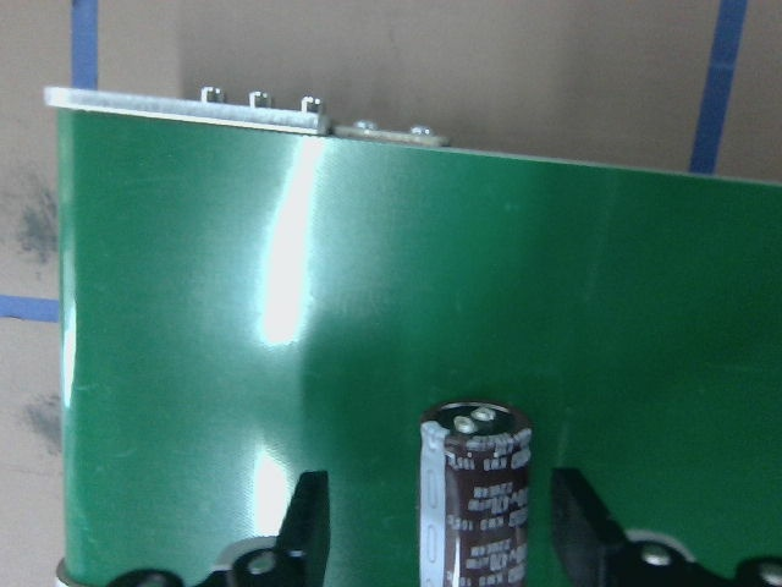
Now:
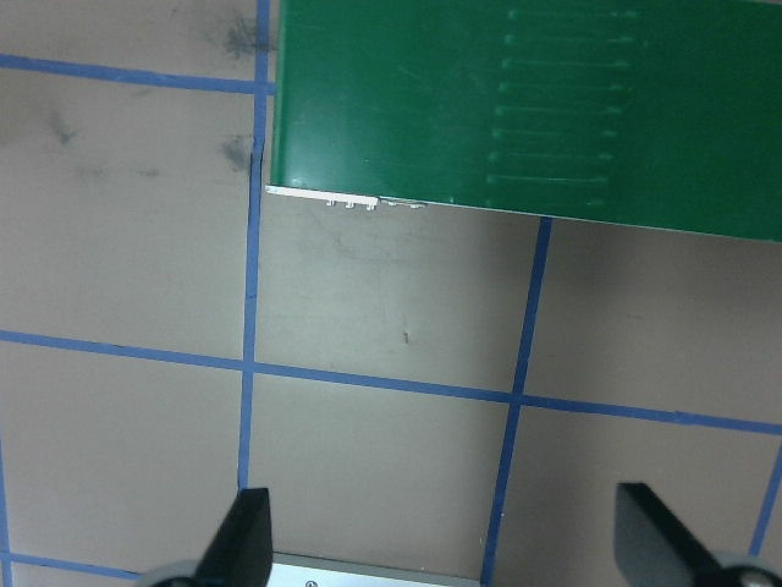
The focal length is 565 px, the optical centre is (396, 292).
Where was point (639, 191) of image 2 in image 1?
out of view
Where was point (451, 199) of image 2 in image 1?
out of view
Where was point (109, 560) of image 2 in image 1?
out of view
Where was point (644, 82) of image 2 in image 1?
out of view
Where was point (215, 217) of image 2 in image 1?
[21, 526]
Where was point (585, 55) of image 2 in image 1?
[751, 334]
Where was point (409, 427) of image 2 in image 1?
out of view
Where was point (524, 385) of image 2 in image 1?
out of view
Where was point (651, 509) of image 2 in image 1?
on the gripper
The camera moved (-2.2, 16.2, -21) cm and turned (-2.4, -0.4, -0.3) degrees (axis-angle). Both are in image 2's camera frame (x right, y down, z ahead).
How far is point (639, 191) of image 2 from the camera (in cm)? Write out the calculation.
In image 1: out of view, so can't triangulate
Estimated depth ~ 38.8 cm
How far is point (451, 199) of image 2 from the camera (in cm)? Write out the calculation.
In image 1: out of view, so can't triangulate
Estimated depth ~ 39.5 cm
